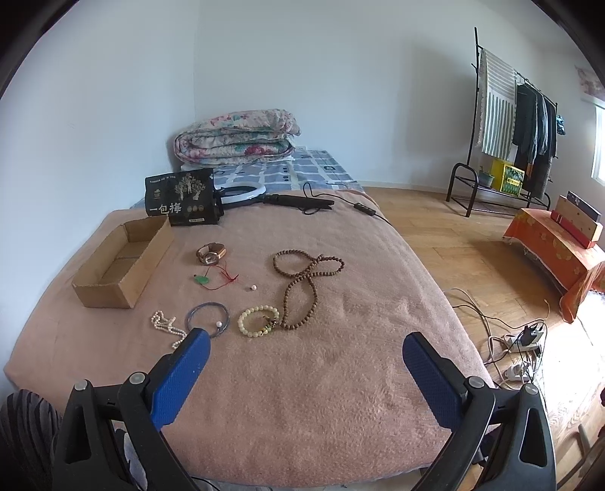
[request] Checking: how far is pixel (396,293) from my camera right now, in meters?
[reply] about 0.378 m
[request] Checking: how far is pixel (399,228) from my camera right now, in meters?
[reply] about 1.287 m
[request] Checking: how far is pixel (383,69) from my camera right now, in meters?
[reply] about 1.268 m
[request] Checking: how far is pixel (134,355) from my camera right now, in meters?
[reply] about 0.263 m
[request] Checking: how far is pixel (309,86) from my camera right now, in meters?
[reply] about 1.367 m
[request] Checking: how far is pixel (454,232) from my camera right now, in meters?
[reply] about 1.273 m
